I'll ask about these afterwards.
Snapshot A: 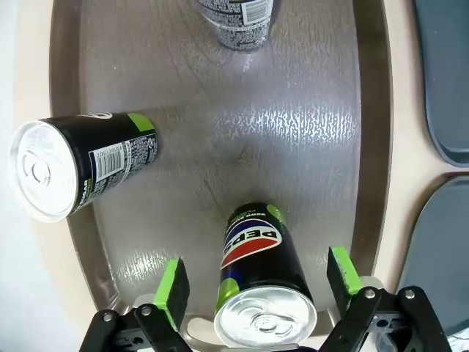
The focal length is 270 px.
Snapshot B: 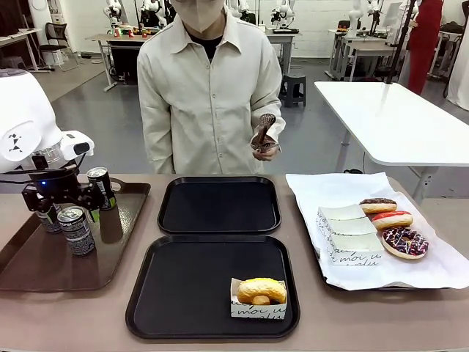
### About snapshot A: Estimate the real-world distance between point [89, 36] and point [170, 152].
Close to 5.4 inches.

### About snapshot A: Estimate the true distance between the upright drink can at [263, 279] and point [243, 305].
It's about 0.6 inches.

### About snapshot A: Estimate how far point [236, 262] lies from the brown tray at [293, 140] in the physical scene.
Estimated: 4.5 inches.

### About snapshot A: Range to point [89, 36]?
About 7.6 inches.

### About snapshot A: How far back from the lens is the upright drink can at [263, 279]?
Approximately 4.6 inches.

